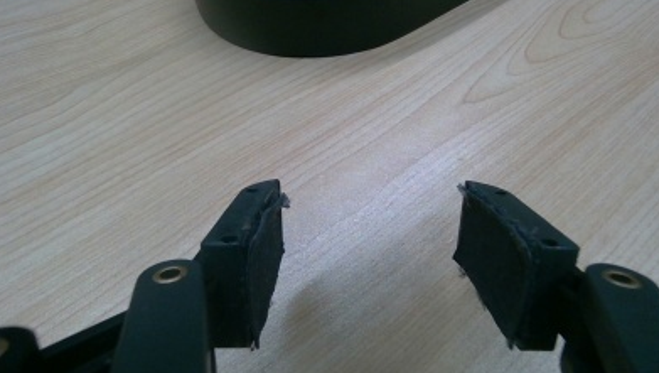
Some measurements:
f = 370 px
Point (255, 274) lies at roughly 75 millimeters from the camera.
From the viewpoint of this photo, point (24, 122) is 169 millimeters away.
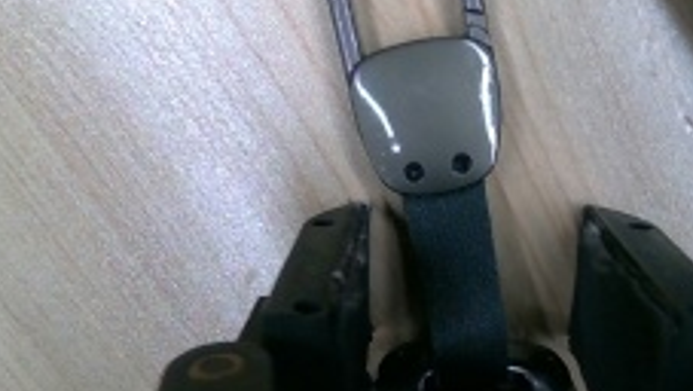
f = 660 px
Point (337, 93) lies at roughly 101 millimeters from the camera.
From the viewpoint of this photo, point (517, 337) is 106 millimeters away.
